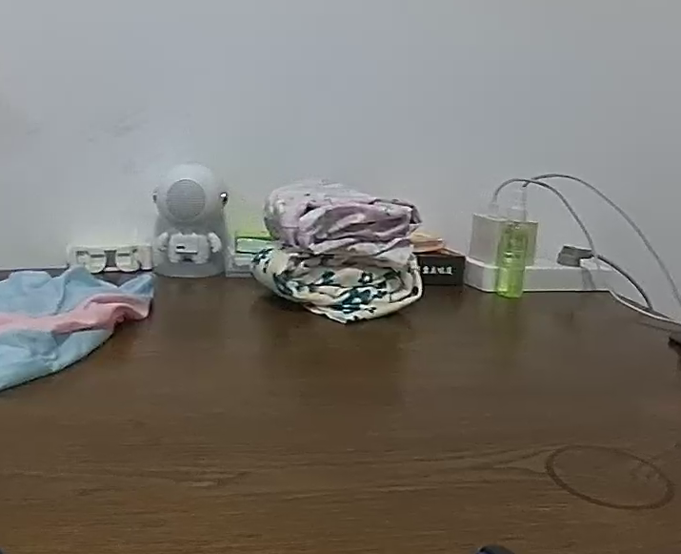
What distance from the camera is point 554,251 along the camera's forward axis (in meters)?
0.993

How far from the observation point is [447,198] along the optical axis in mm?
968

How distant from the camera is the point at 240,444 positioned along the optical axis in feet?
1.303

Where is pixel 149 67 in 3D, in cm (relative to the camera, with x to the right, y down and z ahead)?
(-23.5, -27.4, 85.9)

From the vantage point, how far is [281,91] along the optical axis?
898 millimetres

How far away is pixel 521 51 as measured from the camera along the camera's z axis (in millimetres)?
950

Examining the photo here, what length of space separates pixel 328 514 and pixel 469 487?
84 millimetres

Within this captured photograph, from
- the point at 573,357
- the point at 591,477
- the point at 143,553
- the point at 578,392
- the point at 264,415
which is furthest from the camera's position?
the point at 573,357

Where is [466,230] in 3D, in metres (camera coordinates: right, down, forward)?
(0.175, -0.067, 0.979)

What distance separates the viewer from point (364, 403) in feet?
1.553

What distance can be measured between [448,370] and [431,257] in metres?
0.337

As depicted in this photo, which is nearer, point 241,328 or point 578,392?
point 578,392

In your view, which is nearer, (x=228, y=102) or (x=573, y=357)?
(x=573, y=357)

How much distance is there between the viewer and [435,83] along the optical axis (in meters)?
0.935

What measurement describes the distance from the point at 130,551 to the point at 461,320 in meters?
0.487

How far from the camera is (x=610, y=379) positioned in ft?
1.876

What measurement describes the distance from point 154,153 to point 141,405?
0.513 metres
